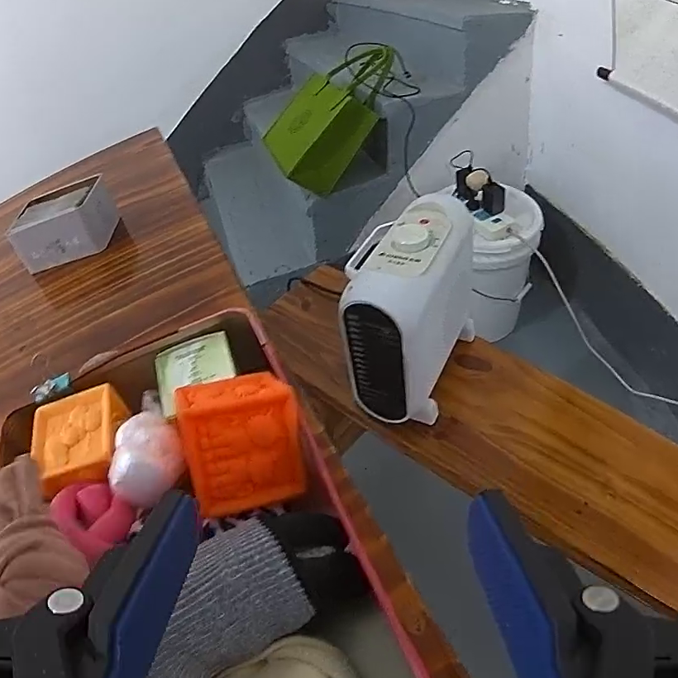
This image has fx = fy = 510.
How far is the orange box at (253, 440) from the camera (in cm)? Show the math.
True size ~ 5.2 cm
Edge pixels: (185, 455), (297, 432)
Size in pixels = sqrt((297 - 185)**2 + (455 - 432)**2) = 114 px
Depth = focal length * true size / size in pixels = 510 * 5.2 / 114 = 23.3 cm
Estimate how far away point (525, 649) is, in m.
0.074
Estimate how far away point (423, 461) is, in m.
0.636
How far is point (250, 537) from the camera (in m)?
0.186
